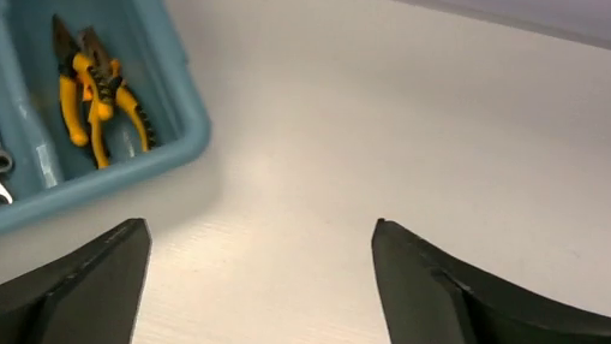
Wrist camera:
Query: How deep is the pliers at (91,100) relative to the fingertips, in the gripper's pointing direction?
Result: 257 millimeters
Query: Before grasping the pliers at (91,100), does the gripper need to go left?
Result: yes
